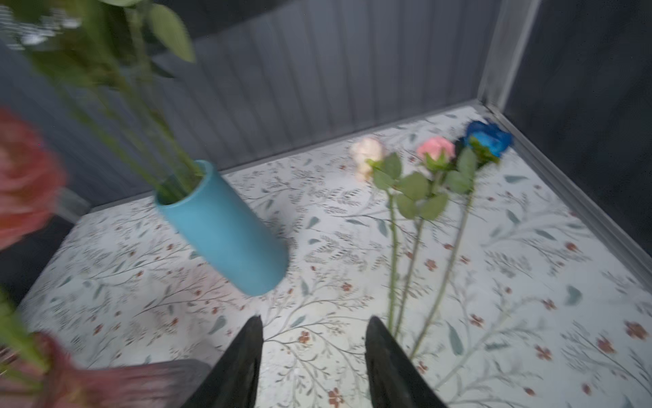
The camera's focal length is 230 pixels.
How far into the scene is the green stem at (392, 214), counting from the camera? A rough figure will do.
16 inches

Please estimate how far the blue rose lies ahead of the gripper tips along its pointing axis. A rough figure will do.
12 inches

Estimate depth: the teal opaque vase. A rough figure will do.
10 inches

In which direction and by how much should the end effector translate sideways to align with the teal opaque vase? A rough figure will do.
5 inches to the left

Report the horizontal and vertical correction that brings the gripper in line with the blue rose. A rough figure will do.
11 inches to the right; 0 inches up

How far is the green stem at (392, 214) displaced sideways from the gripper fingers? A rough figure will do.
5 inches to the right

